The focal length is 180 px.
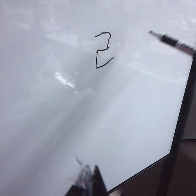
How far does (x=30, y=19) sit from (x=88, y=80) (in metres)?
0.14

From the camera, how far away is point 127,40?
0.37 meters

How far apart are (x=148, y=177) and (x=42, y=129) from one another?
1.37 m

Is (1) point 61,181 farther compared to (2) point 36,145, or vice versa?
(1) point 61,181

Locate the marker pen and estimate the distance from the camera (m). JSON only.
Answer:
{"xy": [175, 41], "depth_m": 0.299}

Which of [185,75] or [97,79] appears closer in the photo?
[97,79]

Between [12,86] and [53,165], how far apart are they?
20.4cm

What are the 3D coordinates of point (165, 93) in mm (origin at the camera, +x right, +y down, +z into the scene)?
(200, -13, 536)

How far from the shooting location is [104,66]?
36.5cm

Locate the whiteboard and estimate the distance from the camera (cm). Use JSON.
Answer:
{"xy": [56, 118], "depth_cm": 35.2}

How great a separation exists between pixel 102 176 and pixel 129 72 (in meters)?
0.30

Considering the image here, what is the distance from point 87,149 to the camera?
1.441ft

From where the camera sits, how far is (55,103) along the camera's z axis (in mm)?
335

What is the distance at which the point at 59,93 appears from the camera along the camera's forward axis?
0.33 metres

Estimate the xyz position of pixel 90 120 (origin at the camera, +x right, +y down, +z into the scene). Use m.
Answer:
(-0.015, 0.049, 0.405)

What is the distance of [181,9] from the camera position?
42.5 cm

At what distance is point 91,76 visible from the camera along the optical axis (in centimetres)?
35.7

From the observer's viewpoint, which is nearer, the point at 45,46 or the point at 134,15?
the point at 45,46

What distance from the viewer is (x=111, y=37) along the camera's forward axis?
0.34m
